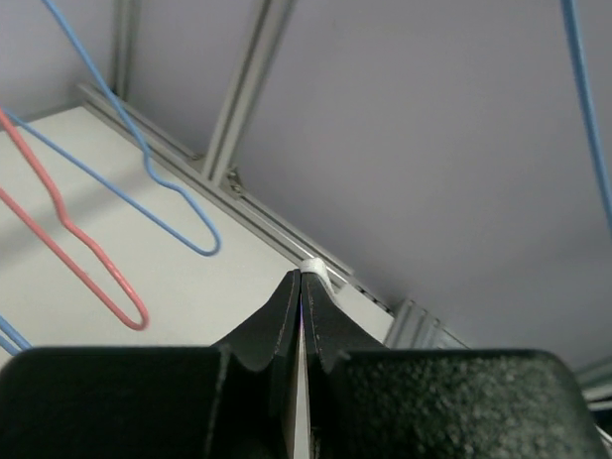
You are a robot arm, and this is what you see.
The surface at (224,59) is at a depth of 671 mm.
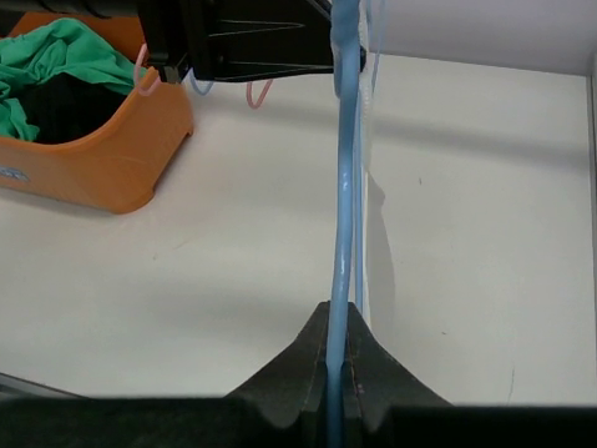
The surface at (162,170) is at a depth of 807 mm.
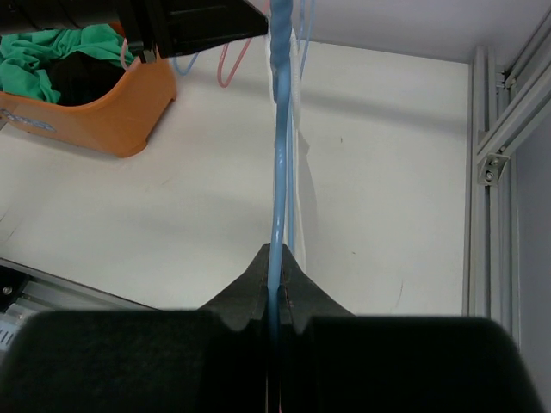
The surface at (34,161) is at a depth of 716 mm.
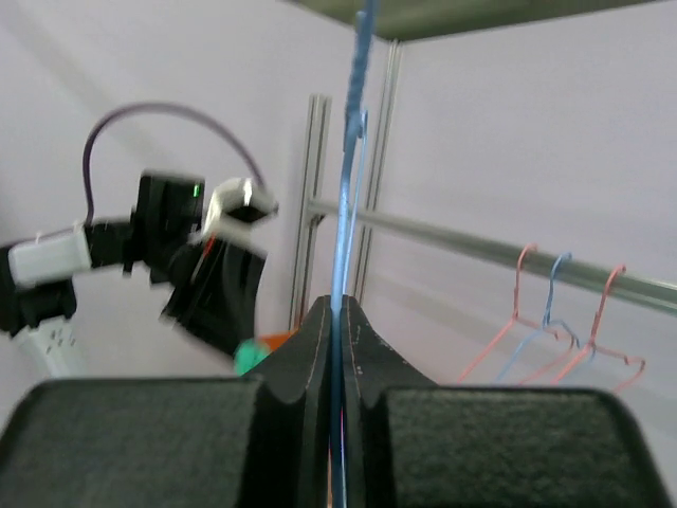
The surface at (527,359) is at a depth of 901 mm.
